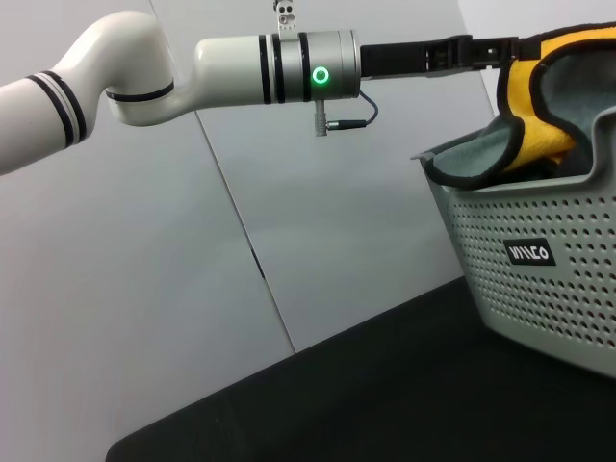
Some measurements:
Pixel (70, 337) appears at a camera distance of 0.699m.
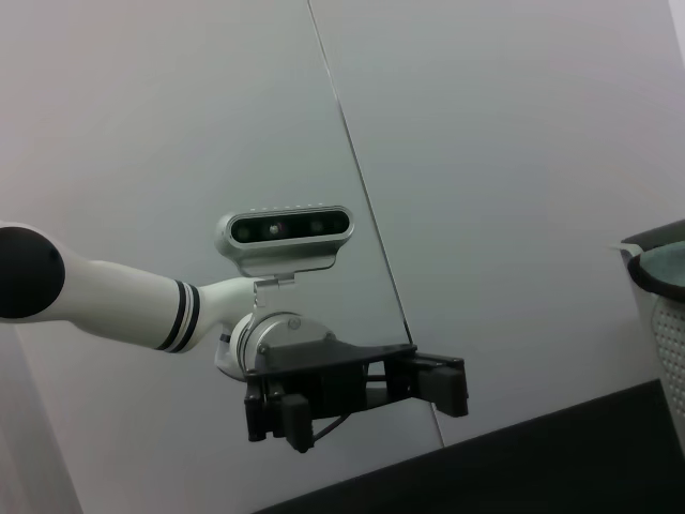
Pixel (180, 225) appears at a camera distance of 0.719m.
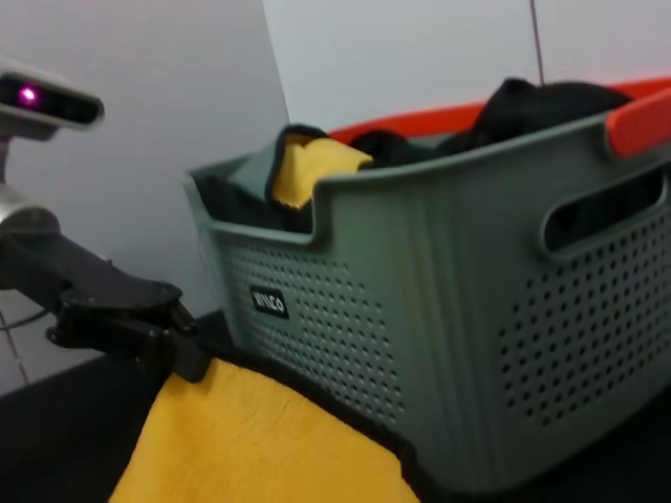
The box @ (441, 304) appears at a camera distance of 0.327m.
